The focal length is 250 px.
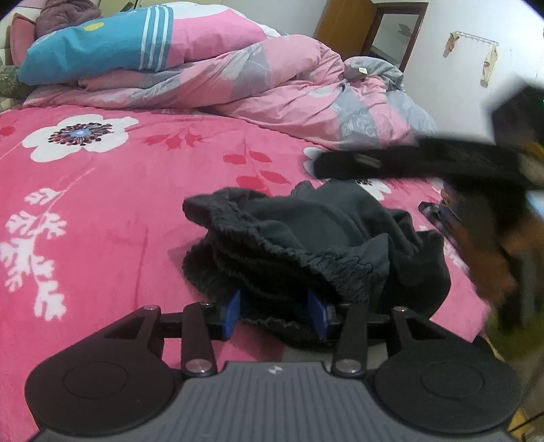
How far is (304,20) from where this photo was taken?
5.853 ft

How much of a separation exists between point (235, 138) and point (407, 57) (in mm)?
2158

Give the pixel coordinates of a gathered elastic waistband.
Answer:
(306,252)

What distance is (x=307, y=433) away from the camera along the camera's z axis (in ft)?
0.125

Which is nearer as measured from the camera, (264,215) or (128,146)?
(264,215)

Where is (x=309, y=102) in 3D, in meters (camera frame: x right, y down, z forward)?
(0.106, -0.391, 0.680)

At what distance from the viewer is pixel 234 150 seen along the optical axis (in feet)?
1.532

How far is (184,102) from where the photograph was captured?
564 millimetres

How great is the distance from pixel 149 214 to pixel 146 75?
18.99 inches

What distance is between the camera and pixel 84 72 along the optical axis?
0.393m

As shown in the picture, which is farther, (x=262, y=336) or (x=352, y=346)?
(x=262, y=336)

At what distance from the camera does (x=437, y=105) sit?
144.1 cm

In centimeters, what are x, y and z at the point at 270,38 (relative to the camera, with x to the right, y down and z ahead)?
(-1.0, -60.7, 62.0)

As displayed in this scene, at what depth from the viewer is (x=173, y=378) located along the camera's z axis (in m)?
0.054

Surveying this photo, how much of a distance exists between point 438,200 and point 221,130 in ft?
2.369

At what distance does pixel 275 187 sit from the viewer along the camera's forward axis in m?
0.390

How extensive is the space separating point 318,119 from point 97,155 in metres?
0.563
